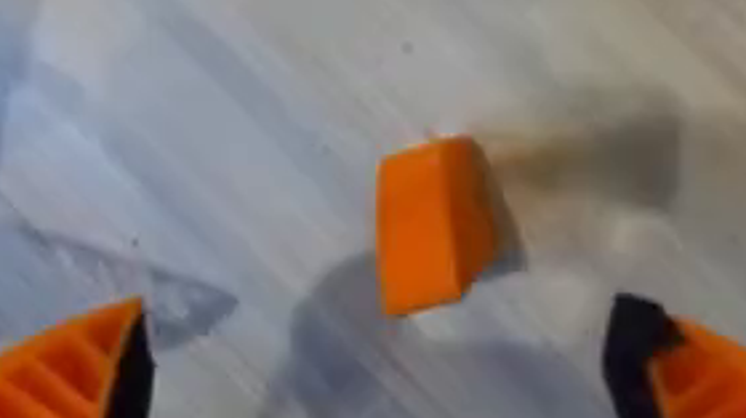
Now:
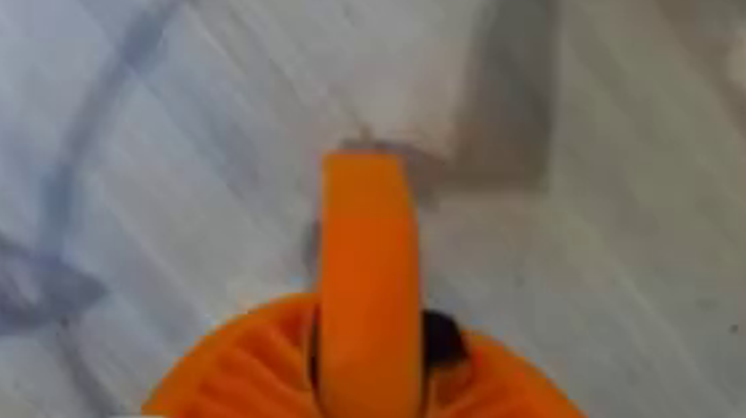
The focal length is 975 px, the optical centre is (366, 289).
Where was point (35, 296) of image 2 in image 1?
[183, 313]
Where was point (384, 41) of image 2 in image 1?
[434, 64]
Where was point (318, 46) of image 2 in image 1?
[385, 76]
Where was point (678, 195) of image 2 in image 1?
[688, 150]
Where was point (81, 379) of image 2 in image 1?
[220, 382]
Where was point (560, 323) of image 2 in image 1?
[612, 278]
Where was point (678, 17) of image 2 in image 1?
[657, 6]
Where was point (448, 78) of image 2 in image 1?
[487, 84]
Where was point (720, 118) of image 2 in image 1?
[709, 80]
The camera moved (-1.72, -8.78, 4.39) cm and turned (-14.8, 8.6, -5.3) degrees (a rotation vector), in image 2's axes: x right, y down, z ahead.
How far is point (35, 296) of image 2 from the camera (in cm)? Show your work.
Match in image 1: (183, 313)
Lens distortion: small
Without the rotation = (183, 313) rotated by (14.8, -8.6, 5.3) degrees = (28, 27)
Shift in y = 27 - 296 = -269 px
Pixels from centre = 27 - 289 = -262 px
Depth = (focal length * move down - pixels from centre * move ahead) / shift = (975 * (-8.78) - (-262) * 4.39) / (-269) = (-8560.5 - (-1150.18)) / (-269) = -7410.32 / (-269) = 27.5 cm
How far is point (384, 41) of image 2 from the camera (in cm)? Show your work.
Match in image 1: (434, 64)
Lens distortion: small
Without the rotation = (434, 64) rotated by (14.8, -8.6, 5.3) degrees = (321, -223)
Shift in y = -223 - 41 = -264 px
Pixels from centre = -223 - 289 = -512 px
Depth = (focal length * move down - pixels from centre * move ahead) / shift = (975 * (-8.78) - (-512) * 4.39) / (-264) = (-8560.5 - (-2247.68)) / (-264) = -6312.82 / (-264) = 23.9 cm
